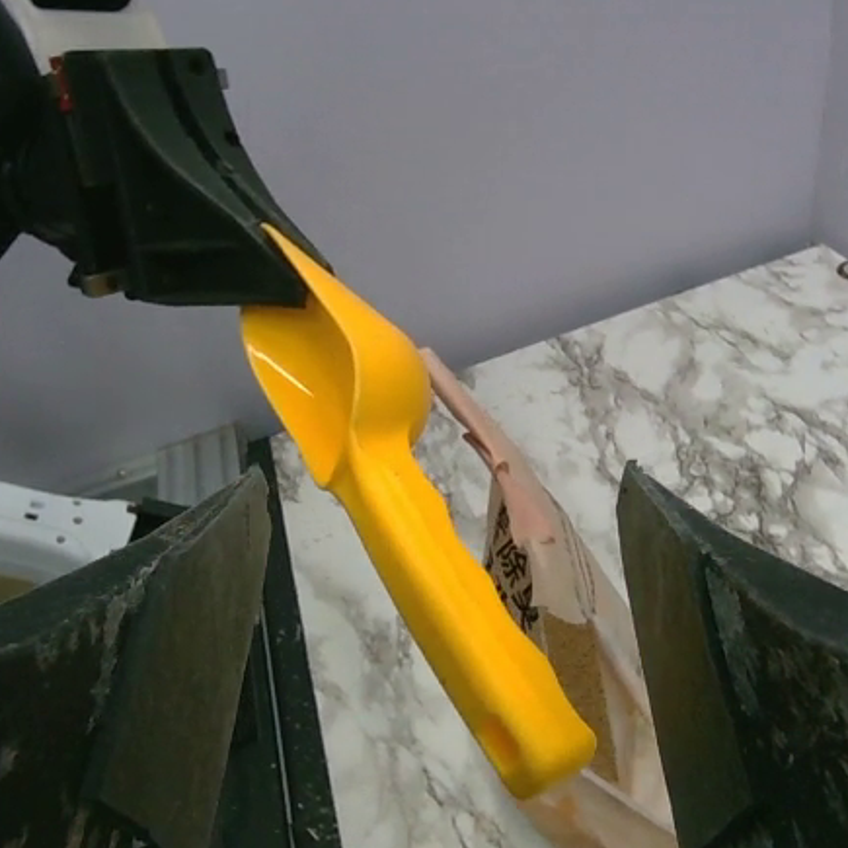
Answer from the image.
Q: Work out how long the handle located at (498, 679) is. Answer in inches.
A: 4.2 in.
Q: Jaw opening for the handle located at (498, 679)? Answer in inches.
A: 1.0 in.
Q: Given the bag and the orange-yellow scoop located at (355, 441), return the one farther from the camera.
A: The bag.
